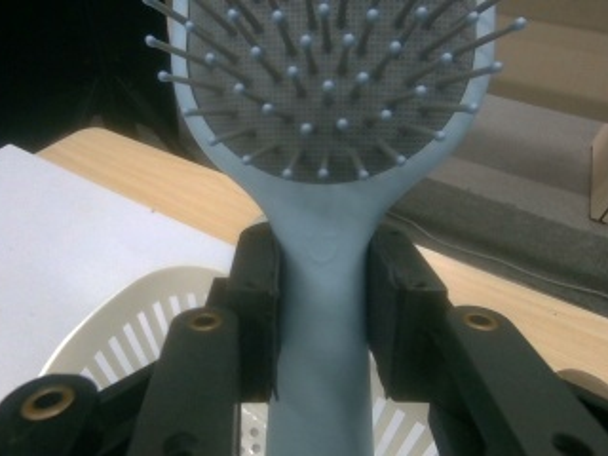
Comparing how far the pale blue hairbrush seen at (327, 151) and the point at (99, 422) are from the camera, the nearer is the point at (99, 422).
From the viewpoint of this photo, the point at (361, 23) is 0.079 m away.
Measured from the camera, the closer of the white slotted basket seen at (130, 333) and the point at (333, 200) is the point at (333, 200).
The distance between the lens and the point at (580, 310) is 0.338 m.
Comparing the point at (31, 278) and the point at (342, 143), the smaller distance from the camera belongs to the point at (342, 143).
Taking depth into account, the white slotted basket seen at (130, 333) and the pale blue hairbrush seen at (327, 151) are 0.143 m apart.
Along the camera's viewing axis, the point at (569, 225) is 1.376 m out.
